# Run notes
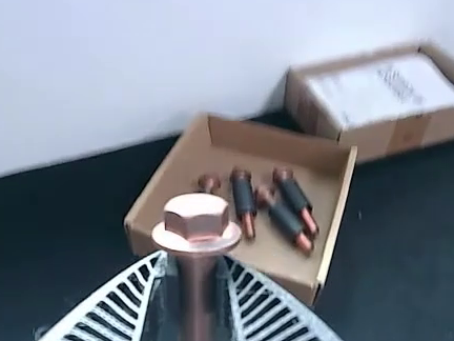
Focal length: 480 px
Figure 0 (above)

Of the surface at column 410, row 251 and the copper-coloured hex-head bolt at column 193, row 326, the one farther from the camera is the surface at column 410, row 251.
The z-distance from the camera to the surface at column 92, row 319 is 10.1 cm.
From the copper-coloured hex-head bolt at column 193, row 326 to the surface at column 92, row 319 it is 3.9 cm.
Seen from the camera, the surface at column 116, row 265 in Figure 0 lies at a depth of 42.7 cm.
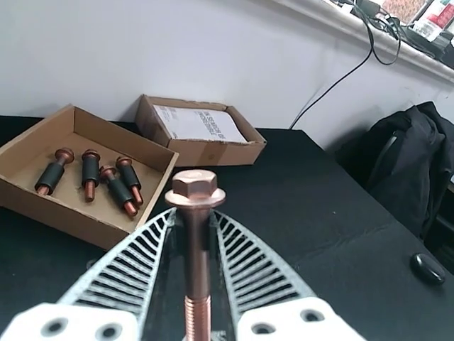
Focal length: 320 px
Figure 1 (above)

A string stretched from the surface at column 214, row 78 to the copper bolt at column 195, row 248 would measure 53.8 cm.
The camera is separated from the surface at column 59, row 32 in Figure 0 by 44.4 cm.
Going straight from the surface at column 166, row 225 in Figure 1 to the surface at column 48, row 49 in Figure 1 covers 42.7 cm.
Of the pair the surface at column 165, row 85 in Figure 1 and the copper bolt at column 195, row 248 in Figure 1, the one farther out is the surface at column 165, row 85 in Figure 1.
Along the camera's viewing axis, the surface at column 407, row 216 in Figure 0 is 46.6 cm out.
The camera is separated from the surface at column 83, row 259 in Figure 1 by 34.3 cm.
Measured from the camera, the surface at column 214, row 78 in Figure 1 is 62.8 cm away.
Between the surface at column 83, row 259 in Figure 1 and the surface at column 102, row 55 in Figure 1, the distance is 30.4 cm.
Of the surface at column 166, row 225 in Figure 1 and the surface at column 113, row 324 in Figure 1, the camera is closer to the surface at column 113, row 324 in Figure 1.
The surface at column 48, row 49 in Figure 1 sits 44.2 cm from the camera.
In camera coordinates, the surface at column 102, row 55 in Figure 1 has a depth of 48.6 cm.
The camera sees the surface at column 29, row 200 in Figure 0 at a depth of 48.7 cm.
